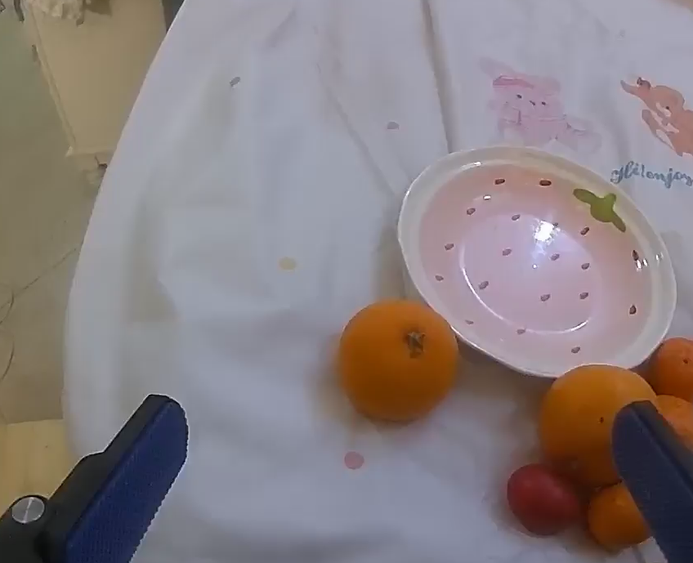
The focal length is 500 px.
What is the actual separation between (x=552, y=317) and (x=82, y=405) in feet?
0.980

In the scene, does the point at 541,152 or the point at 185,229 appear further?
the point at 541,152

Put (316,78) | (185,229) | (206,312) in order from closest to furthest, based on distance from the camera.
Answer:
(206,312) < (185,229) < (316,78)

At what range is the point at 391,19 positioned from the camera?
20.46 inches

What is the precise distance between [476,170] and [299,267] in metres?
0.159

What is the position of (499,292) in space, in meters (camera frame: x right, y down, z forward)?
(0.100, 0.007, 0.318)

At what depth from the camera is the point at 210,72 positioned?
40.0cm

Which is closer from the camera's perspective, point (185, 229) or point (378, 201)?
point (185, 229)

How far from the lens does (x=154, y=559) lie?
196 mm

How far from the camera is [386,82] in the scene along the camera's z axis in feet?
1.452

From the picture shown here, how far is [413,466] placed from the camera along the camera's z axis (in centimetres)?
23.5

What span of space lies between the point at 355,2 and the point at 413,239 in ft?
1.244

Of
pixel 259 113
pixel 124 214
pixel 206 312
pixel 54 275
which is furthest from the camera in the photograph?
pixel 54 275

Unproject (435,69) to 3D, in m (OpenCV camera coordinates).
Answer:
(0.086, -0.210, 0.464)

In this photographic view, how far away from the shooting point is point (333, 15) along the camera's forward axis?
51.3cm

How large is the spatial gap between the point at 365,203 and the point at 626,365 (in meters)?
0.201

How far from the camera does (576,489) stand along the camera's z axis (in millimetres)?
212

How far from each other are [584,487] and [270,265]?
0.697ft

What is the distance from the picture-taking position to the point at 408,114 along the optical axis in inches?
16.34

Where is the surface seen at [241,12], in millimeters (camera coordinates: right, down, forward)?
(-109, -262, 440)

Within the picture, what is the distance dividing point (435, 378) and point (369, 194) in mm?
160

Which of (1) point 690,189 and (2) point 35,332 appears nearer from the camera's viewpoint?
(1) point 690,189

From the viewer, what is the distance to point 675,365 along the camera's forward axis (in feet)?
0.813
